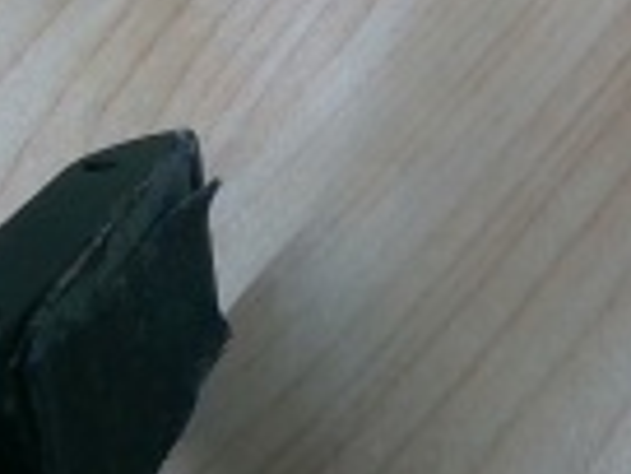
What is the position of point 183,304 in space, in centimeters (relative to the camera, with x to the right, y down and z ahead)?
(-1.1, 0.6, 8.8)

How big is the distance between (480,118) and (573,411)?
35mm

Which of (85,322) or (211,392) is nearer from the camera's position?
(85,322)

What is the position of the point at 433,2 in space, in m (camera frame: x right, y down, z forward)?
(0.014, -0.028, 0.119)

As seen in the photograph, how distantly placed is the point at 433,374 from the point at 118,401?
3.6 cm

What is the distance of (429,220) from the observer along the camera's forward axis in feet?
0.354

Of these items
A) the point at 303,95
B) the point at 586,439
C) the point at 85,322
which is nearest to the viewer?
the point at 85,322

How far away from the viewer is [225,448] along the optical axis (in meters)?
0.102

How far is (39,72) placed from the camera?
4.89 inches

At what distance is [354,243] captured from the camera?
108 mm

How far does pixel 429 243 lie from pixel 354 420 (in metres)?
0.020

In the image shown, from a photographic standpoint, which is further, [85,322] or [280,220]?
[280,220]

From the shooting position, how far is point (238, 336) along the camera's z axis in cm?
10.6

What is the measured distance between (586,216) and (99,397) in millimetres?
55

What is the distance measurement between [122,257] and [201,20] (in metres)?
0.053

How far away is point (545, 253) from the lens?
0.340 feet

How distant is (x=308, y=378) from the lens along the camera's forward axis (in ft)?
0.338

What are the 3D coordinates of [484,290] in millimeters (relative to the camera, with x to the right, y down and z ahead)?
(18, 6, 103)

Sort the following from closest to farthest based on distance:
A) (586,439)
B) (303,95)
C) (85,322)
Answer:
(85,322) < (586,439) < (303,95)

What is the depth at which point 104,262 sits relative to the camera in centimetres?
7.5

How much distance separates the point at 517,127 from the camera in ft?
0.362

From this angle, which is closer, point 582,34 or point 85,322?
point 85,322
